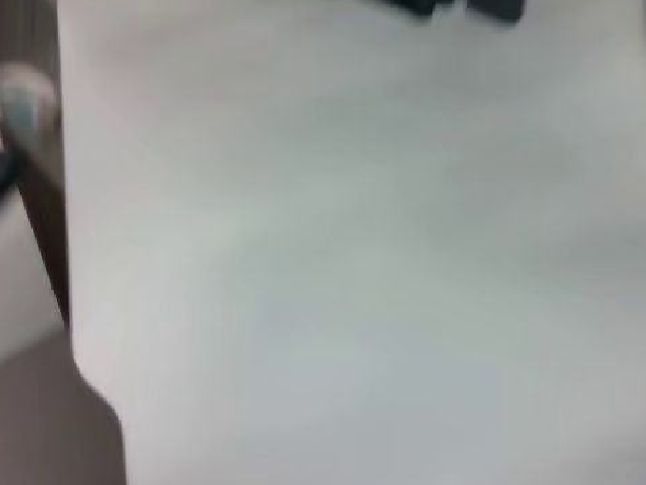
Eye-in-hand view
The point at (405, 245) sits 16.8 in from the camera.
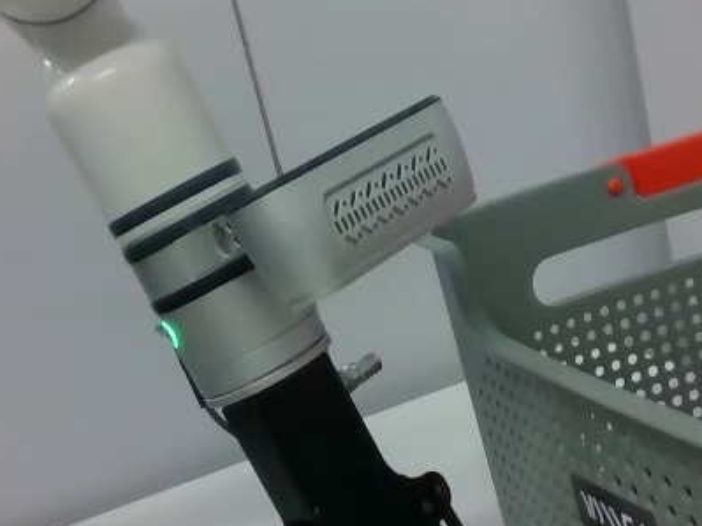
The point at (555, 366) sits 15.7 in from the camera.
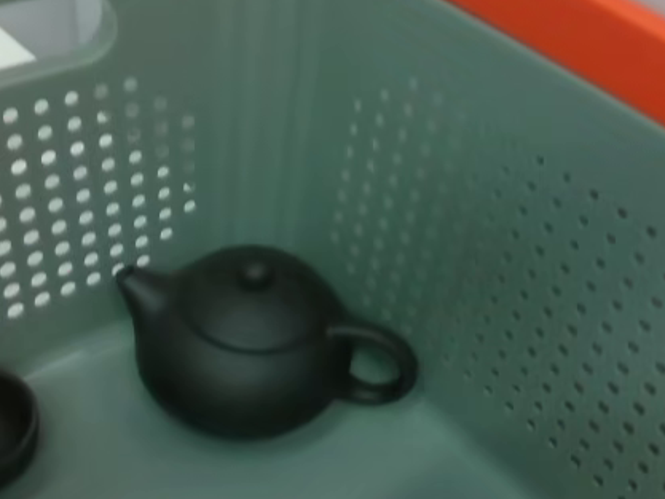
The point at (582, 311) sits 12.1 in from the camera.
